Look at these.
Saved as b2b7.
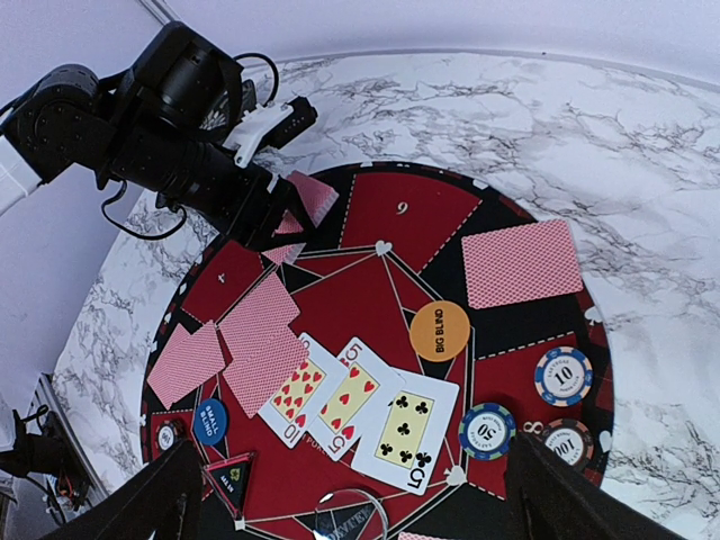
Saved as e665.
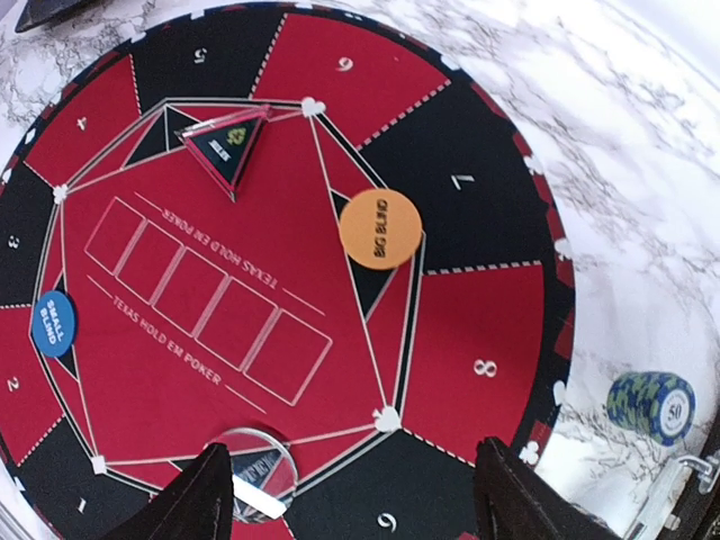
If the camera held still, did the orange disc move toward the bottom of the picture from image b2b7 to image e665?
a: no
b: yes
a
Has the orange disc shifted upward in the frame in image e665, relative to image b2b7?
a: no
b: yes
b
